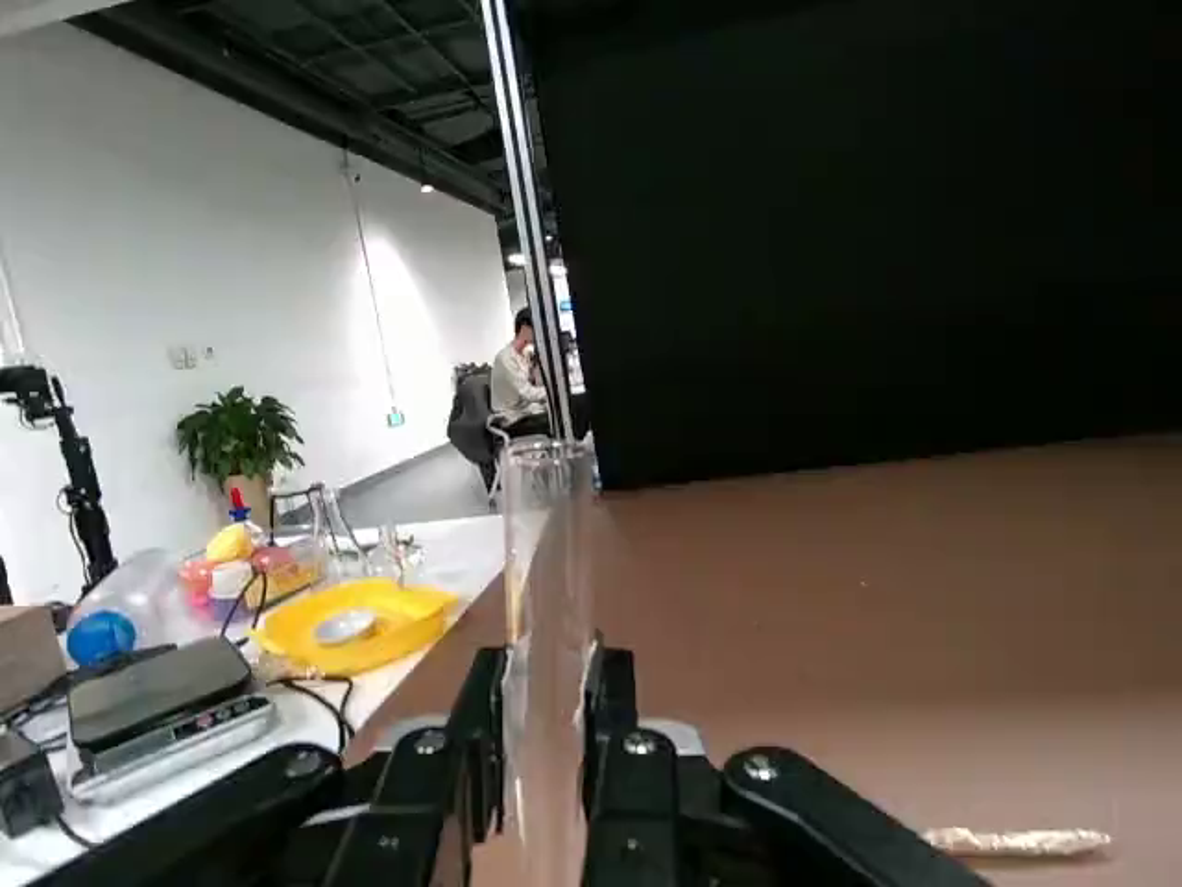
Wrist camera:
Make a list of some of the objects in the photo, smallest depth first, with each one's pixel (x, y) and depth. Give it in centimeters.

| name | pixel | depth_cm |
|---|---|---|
| crumpled foil stick | [955, 841] | 35.1 |
| black digital scale | [139, 725] | 57.3 |
| yellow plastic tray | [410, 619] | 73.5 |
| cardboard box | [30, 649] | 74.2 |
| clear plastic container | [298, 566] | 94.2 |

